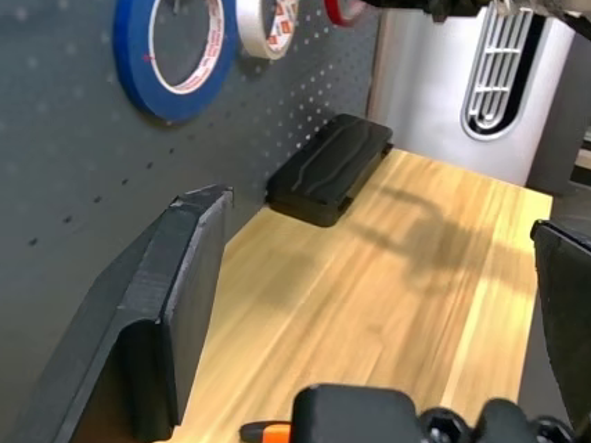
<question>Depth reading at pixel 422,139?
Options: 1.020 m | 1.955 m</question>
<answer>1.020 m</answer>
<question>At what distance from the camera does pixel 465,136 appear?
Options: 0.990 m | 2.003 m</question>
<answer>0.990 m</answer>
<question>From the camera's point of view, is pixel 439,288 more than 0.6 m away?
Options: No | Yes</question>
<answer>No</answer>
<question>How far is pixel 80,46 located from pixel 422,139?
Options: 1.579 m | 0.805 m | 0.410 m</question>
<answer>0.805 m</answer>
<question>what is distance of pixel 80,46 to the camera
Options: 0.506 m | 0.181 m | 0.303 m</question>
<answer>0.303 m</answer>
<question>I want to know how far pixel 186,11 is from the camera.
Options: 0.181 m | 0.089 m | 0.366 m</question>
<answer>0.366 m</answer>
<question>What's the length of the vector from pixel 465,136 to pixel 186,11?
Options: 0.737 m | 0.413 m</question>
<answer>0.737 m</answer>
